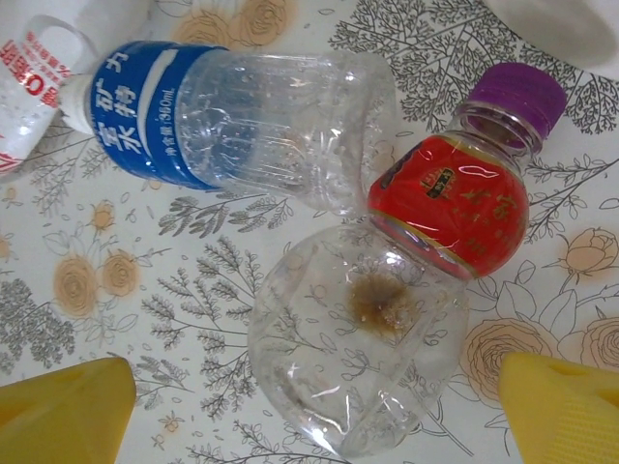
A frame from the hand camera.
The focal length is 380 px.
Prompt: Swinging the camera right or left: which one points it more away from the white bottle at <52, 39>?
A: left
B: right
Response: B

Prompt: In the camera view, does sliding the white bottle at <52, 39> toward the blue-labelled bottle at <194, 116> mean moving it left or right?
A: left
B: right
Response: B

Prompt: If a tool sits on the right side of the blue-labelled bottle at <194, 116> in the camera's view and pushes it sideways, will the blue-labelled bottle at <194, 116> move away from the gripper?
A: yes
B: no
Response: A

